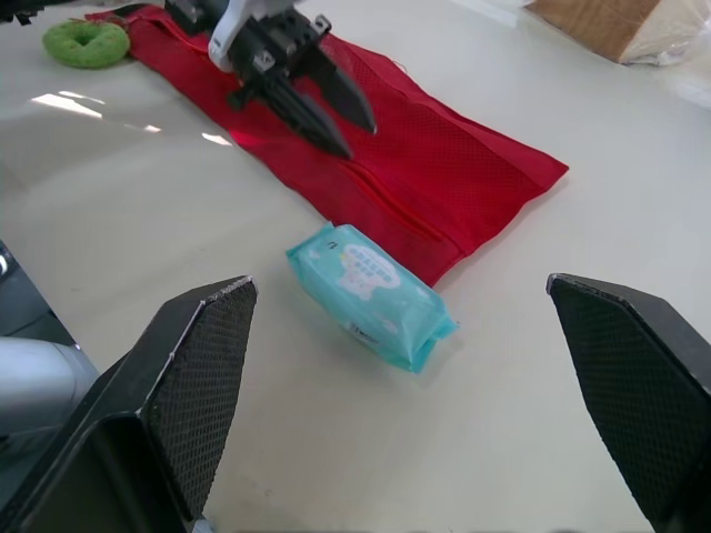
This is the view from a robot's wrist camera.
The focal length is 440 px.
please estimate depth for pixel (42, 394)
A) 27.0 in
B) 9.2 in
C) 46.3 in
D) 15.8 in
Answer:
D) 15.8 in
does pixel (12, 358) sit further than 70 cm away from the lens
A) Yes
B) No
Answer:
B) No
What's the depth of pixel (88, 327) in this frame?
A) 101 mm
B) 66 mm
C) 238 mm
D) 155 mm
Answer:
C) 238 mm
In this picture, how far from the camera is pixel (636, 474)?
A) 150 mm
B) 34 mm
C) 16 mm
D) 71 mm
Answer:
D) 71 mm
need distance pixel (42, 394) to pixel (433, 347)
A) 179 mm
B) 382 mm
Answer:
B) 382 mm
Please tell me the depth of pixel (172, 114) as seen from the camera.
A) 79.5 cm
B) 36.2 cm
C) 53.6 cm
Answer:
B) 36.2 cm
